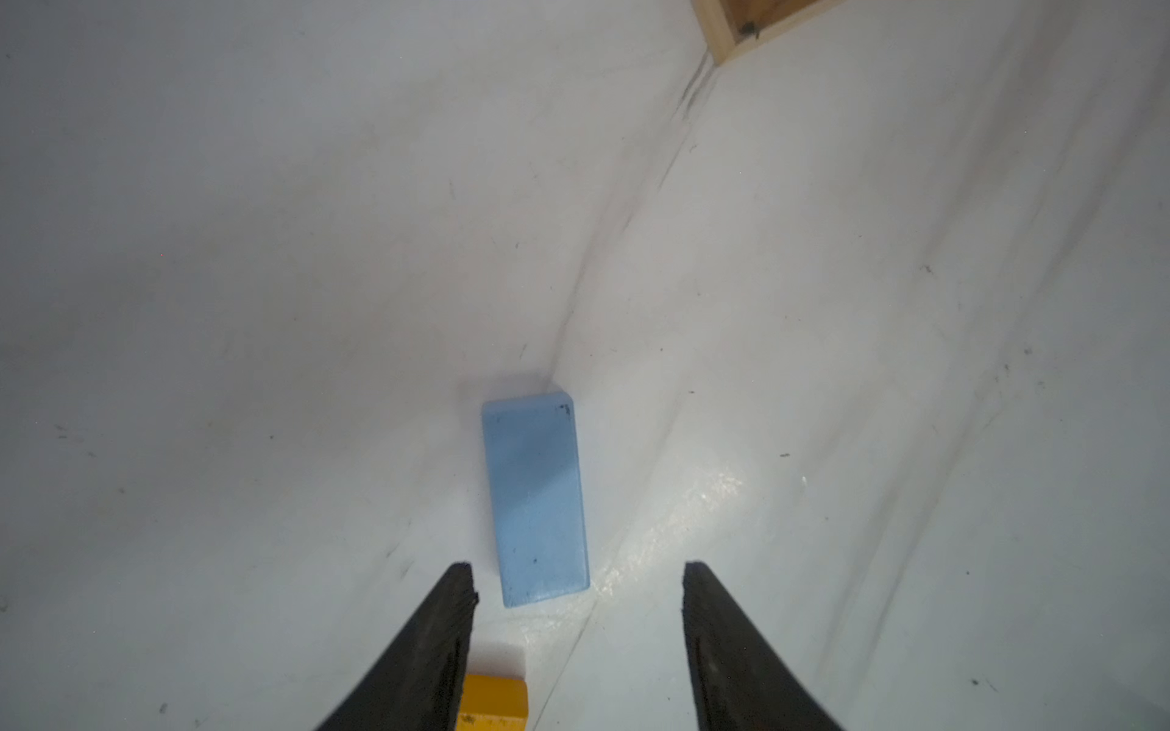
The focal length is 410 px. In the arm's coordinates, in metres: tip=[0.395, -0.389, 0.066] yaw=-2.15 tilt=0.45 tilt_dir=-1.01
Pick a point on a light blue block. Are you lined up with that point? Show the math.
Light blue block: at (536, 501)
Where the gripper would land: (558, 519)
Offset right in the image ~ -0.007 m
Offset up in the image ~ 0.006 m
Image right, in the arm's axes = (cos(yaw), sin(yaw)) = (cos(-2.15), sin(-2.15)) = (-0.547, -0.837)
Image up, in the arm's axes = (-sin(yaw), cos(yaw)) = (0.837, -0.547)
Move = offset right * image right + offset up * image up = -0.007 * (-0.547, -0.837) + 0.006 * (0.837, -0.547) = (0.009, 0.003) m
Target = tip + move = (0.395, -0.389) + (0.009, 0.003) = (0.404, -0.386) m
Length of the move = sqrt(0.009**2 + 0.003**2) = 0.009 m
Lined up (within 0.02 m)? 0.009 < 0.02, so yes
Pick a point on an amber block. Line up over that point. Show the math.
Amber block: at (493, 702)
Where the gripper would land: (558, 519)
Offset right in the image ~ -0.021 m
Offset up in the image ~ -0.059 m
Image right, in the arm's axes = (cos(yaw), sin(yaw)) = (cos(-2.15), sin(-2.15)) = (-0.547, -0.837)
Image up, in the arm's axes = (-sin(yaw), cos(yaw)) = (0.837, -0.547)
Move = offset right * image right + offset up * image up = -0.021 * (-0.547, -0.837) + (-0.059) * (0.837, -0.547) = (-0.038, 0.050) m
Target = tip + move = (0.395, -0.389) + (-0.038, 0.050) = (0.357, -0.339) m
Length of the move = sqrt((-0.038)**2 + 0.050**2) = 0.063 m
Lined up already (within 0.02 m)? 0.063 >= 0.02, so no
